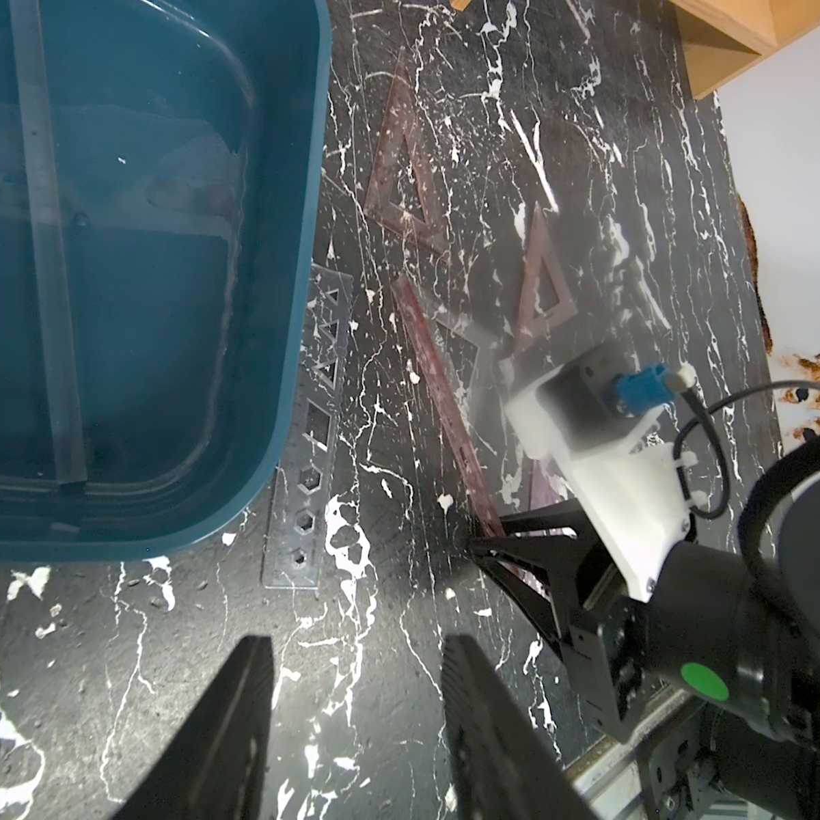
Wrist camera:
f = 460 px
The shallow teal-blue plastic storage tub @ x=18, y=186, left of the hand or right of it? left
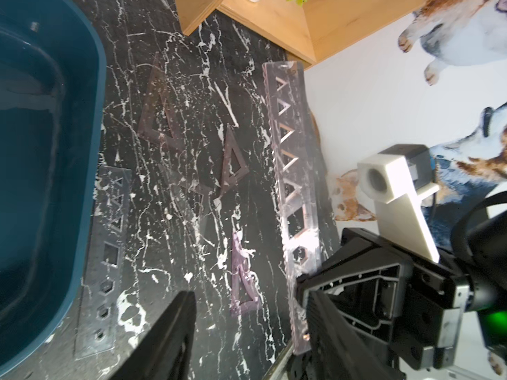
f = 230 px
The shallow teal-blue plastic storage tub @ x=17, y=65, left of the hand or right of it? left
